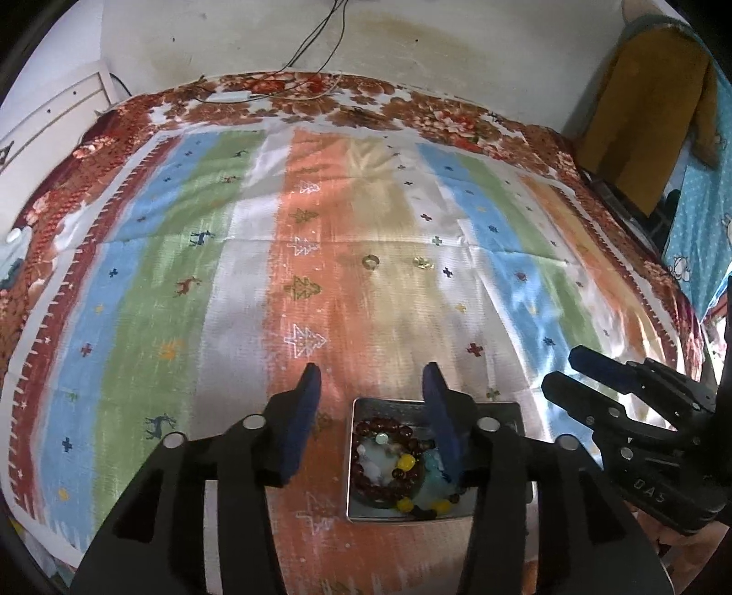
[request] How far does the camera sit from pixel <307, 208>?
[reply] 0.402 m.
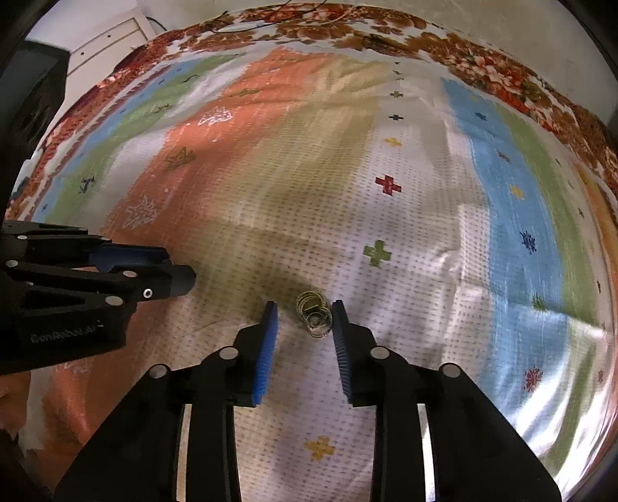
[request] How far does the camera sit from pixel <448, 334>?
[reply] 0.115 m.
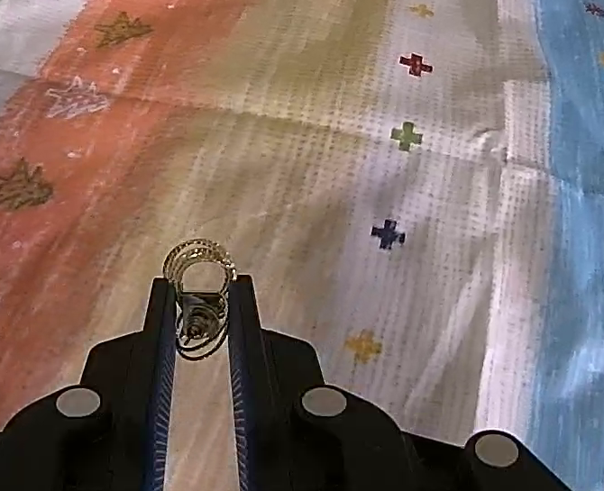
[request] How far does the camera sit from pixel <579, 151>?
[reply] 0.289 m.
